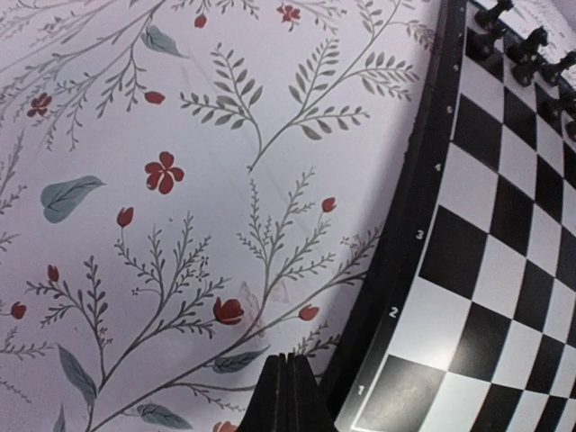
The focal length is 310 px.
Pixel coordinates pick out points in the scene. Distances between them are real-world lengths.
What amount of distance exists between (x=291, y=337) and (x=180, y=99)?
0.110m

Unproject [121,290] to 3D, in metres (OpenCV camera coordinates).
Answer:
(-0.064, 0.031, 0.106)

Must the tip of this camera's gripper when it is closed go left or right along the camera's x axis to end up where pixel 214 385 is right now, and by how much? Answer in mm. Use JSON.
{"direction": "left", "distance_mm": 28}

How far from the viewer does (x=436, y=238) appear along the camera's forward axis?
0.372 ft

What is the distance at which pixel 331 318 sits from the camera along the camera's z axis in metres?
0.117

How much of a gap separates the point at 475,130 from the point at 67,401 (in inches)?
8.93

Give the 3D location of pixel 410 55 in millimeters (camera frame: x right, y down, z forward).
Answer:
(72, -89, 150)

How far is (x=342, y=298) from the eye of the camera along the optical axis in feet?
0.391

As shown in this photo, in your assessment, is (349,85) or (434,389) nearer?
(434,389)

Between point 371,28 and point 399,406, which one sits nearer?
point 399,406

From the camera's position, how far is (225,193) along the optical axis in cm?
11.9

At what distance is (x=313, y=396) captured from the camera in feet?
0.223

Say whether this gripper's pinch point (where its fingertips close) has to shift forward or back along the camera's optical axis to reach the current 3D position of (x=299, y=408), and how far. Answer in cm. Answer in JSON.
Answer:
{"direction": "back", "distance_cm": 3.0}

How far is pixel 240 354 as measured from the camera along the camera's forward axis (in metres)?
0.109

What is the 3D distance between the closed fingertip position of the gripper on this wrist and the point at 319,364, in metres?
0.025

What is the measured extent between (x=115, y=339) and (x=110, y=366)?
0.49 inches

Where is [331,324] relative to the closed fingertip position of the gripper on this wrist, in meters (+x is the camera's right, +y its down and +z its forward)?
(0.018, -0.007, 0.023)

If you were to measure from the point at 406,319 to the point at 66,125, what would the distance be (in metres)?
0.168

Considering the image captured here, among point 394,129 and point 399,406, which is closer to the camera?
point 399,406

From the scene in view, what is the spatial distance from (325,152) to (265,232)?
0.043 m

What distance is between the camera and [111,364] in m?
0.099

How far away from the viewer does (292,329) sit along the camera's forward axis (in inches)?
4.49

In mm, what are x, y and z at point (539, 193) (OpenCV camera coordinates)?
(140, -10, 129)

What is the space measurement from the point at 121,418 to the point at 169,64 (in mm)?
159

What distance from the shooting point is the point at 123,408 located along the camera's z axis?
9.6 cm

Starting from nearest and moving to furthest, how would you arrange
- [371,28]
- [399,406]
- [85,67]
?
1. [399,406]
2. [85,67]
3. [371,28]

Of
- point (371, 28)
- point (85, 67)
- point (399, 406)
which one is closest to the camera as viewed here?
point (399, 406)
